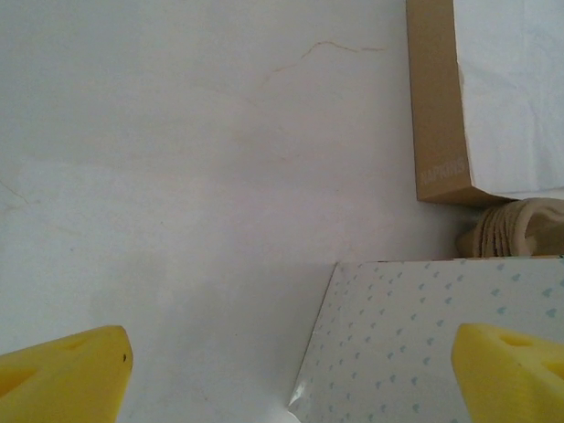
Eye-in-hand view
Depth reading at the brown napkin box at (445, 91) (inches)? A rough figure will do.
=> 11
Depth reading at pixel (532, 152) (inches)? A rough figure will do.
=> 13
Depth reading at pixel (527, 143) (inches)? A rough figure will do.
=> 13
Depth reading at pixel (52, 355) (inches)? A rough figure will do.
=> 3
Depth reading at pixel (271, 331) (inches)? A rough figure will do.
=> 10
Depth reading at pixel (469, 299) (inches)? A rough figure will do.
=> 6
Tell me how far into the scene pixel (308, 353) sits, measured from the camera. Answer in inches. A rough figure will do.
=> 10
